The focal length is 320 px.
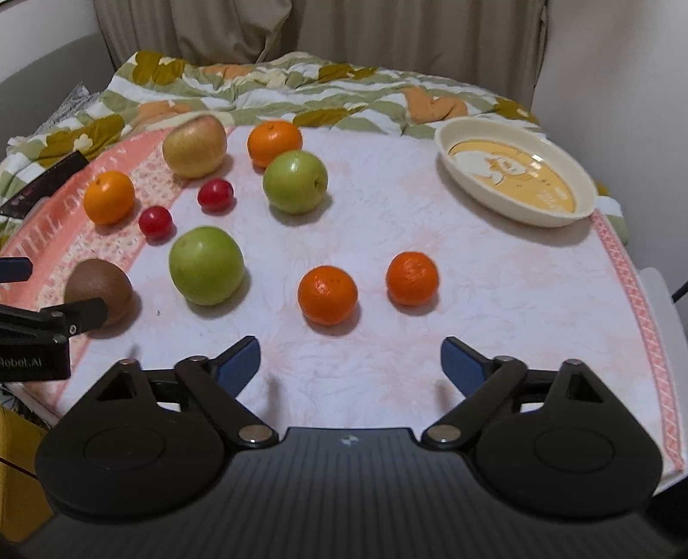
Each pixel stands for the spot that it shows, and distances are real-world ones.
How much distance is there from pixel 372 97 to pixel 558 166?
0.70 m

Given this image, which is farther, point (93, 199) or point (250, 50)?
point (250, 50)

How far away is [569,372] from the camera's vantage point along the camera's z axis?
7.2 centimetres

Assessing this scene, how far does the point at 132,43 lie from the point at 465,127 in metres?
1.71

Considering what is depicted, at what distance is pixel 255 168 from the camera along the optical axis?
1.052ft

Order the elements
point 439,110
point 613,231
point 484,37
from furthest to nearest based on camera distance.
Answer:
point 484,37, point 439,110, point 613,231

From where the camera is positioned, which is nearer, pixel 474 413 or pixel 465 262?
pixel 474 413

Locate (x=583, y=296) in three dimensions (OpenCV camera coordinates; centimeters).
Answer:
(20.4, 2.8, 22.3)

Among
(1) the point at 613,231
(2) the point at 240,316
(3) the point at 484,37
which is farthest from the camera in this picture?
(3) the point at 484,37

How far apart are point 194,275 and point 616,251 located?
38.2 centimetres

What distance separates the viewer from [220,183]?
0.871 feet

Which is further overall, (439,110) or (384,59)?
(384,59)

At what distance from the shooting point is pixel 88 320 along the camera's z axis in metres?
0.14

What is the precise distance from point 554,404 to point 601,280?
261 mm

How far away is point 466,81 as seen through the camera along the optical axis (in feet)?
4.16

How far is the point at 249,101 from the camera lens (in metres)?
0.87

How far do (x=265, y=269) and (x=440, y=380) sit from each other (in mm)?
145

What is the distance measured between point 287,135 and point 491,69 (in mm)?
1408

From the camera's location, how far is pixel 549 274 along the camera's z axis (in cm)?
23.9

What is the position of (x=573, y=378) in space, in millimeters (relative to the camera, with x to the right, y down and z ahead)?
(64, 32, 71)

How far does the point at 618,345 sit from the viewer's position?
0.618 ft

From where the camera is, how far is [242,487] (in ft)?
0.14

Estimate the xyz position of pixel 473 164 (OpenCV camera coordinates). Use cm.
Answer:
(14.2, -11.3, 33.3)
